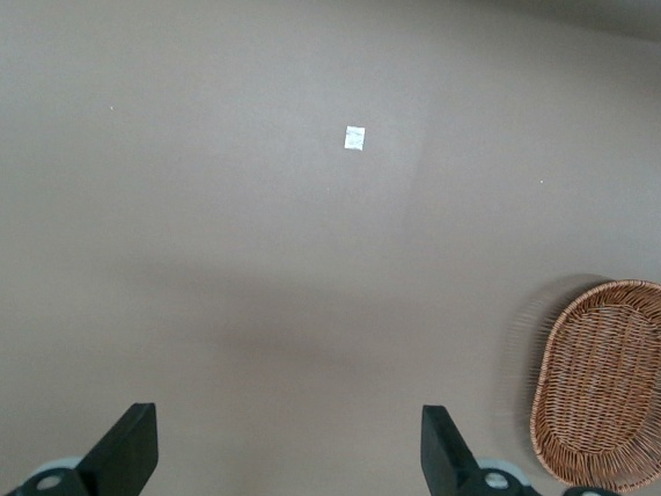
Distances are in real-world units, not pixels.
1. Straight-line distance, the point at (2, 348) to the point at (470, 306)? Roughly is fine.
0.64 m.
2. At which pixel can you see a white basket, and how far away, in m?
Not visible.
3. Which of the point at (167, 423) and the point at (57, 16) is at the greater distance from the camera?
The point at (167, 423).
